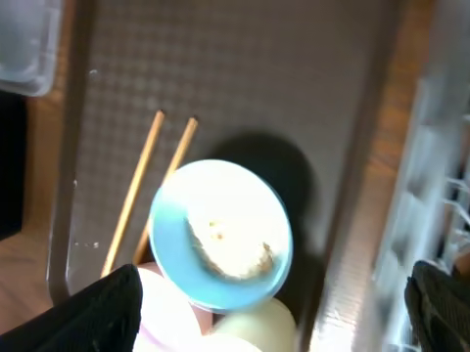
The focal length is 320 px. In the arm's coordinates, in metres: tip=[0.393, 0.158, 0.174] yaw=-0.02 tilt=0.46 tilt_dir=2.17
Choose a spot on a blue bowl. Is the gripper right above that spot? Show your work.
Blue bowl: pixel (220, 242)
Where the gripper would land: (329, 205)
Gap right in the image ~ -0.093 m
Gap up in the image ~ -0.037 m
Image right, in the arm's axes = (cos(yaw), sin(yaw)) = (cos(-0.02), sin(-0.02)) = (1.000, -0.020)
Image up, in the arm's axes = (-sin(yaw), cos(yaw)) = (0.020, 1.000)
Move = gap right * image right + gap up * image up = -0.093 * (1.000, -0.020) + (-0.037) * (0.020, 1.000) = (-0.094, -0.035) m
Target = tip + move = (0.393, 0.158) + (-0.094, -0.035) = (0.299, 0.123) m
Distance to move = sqrt((-0.094)**2 + (-0.035)**2) = 0.100 m
Lined up (within 0.02 m)? 0.100 >= 0.02, so no
